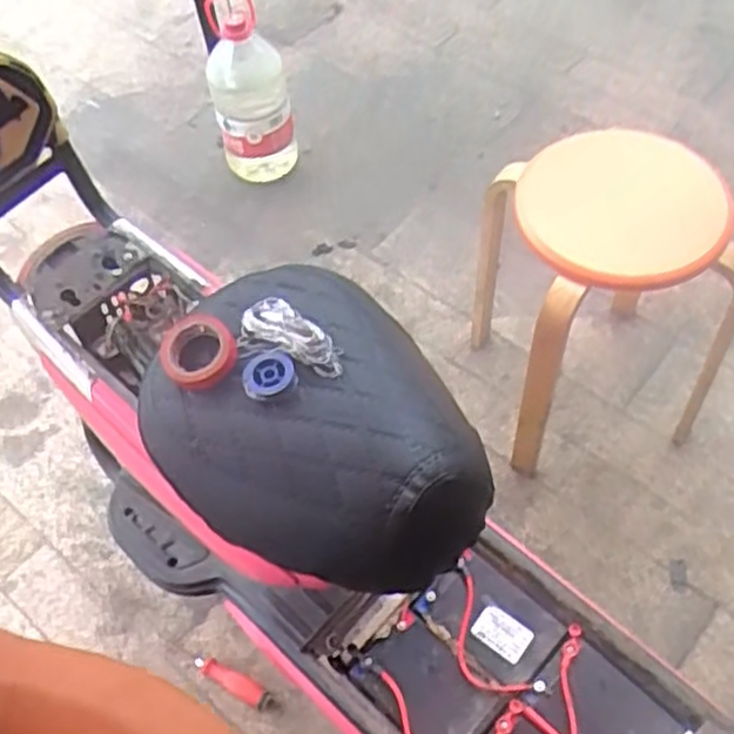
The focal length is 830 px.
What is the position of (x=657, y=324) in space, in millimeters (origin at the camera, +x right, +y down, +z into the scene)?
(547, -79, 1562)

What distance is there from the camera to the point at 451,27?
2.30 m

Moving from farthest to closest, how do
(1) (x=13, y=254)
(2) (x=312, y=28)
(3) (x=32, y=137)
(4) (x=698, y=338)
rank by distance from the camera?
1. (2) (x=312, y=28)
2. (1) (x=13, y=254)
3. (4) (x=698, y=338)
4. (3) (x=32, y=137)

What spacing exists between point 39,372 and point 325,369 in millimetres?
1102

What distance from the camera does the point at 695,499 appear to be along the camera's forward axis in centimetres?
134.3

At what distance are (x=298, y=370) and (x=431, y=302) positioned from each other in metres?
1.05

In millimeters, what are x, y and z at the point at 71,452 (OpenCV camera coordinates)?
(-507, 147, 1431)

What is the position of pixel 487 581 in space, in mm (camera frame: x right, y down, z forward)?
(139, 247, 945)

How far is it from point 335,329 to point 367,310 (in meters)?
0.05

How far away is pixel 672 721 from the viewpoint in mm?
860

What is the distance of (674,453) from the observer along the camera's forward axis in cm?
139.2

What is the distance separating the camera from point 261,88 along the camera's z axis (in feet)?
5.96

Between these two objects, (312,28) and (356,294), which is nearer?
(356,294)

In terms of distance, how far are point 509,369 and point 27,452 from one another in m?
0.85

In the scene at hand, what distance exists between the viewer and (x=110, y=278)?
91.8 centimetres

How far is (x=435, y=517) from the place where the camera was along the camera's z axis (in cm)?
57.9

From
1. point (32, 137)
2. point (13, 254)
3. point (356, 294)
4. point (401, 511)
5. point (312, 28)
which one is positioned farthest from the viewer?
point (312, 28)

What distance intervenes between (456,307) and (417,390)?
1.00 metres

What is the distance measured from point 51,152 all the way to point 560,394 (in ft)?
3.09

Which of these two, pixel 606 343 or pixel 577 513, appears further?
pixel 606 343

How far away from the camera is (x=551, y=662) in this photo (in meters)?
0.90

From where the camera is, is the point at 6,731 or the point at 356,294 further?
the point at 356,294

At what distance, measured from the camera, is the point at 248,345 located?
65.0 centimetres
